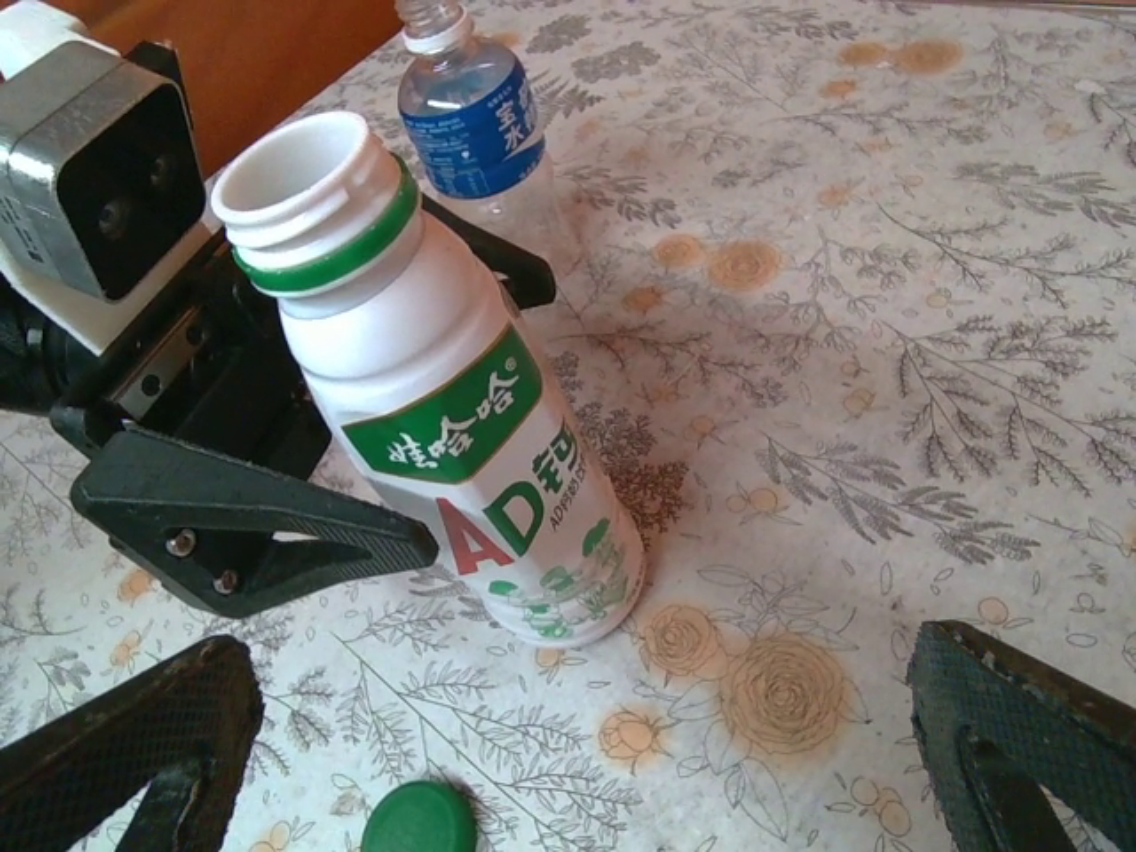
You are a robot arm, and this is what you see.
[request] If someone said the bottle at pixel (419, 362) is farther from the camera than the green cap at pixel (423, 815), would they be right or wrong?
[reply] wrong
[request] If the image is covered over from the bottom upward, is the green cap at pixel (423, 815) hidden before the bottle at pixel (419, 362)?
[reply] yes
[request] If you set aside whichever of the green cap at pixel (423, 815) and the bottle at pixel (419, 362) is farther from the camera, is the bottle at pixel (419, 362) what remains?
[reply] yes
